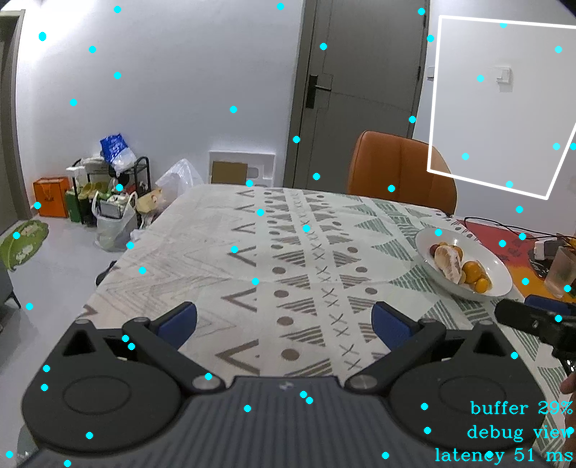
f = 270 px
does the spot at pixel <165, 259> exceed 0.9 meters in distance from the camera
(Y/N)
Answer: N.
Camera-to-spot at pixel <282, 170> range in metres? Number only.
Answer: 1.814
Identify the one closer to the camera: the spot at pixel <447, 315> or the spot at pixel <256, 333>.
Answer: spot at pixel <256, 333>
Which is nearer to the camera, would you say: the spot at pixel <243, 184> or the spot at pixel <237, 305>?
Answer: spot at pixel <237, 305>
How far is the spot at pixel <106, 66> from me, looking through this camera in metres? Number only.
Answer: 1.300
